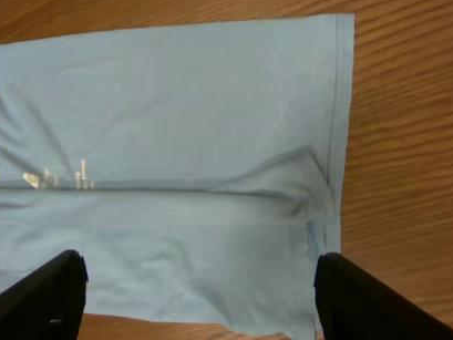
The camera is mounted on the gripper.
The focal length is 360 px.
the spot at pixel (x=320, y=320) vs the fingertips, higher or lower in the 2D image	lower
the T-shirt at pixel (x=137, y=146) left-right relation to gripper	left
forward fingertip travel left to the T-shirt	26.2 centimetres
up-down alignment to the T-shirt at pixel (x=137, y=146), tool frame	9.0 centimetres down
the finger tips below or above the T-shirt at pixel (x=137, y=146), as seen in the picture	below
